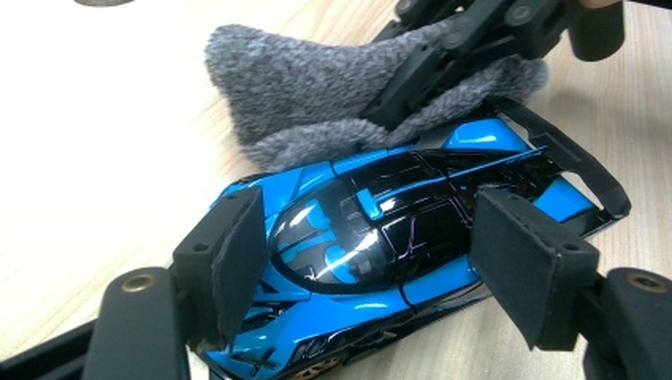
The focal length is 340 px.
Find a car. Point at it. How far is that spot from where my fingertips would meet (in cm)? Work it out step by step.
Where the fingertips would meet: pixel (367, 209), depth ≈ 11.2 cm
Car: pixel (370, 273), depth ≈ 9.9 cm
Forward = object depth - fingertip depth = 9.9 - 11.2 = -1.3 cm
Right of the fingertips ≈ -0.1 cm
Down from the fingertips ≈ 1.7 cm
Straight-line distance = √(forward² + right² + down²) = √((-1.3)² + (-0.1)² + 1.7²) = 2.1 cm
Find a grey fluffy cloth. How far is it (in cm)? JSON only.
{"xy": [297, 84], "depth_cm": 12.4}
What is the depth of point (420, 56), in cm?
13.0
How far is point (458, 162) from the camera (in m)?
0.12
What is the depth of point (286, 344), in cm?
8.8
